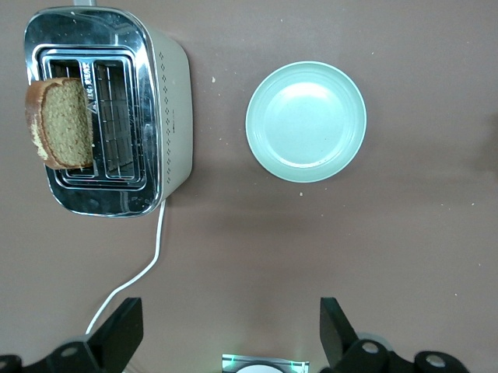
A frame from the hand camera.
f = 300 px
How does the arm need to move the fingertips, in the gripper frame, to reach the mint-green plate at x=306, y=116? Round it. Tell me briefly.
Answer: You'd move 4 inches right, 6 inches up and 14 inches forward.
How does the arm need to move the fingertips, in the gripper frame, to reach the bread slice? Round it. Tell me briefly.
Answer: You'd move 8 inches left, 5 inches up and 7 inches forward.
How does the arm need to move the fingertips, in the gripper frame, to reach the toaster? Round it. Tell me briefly.
Answer: You'd move 5 inches left, 7 inches up and 7 inches forward.
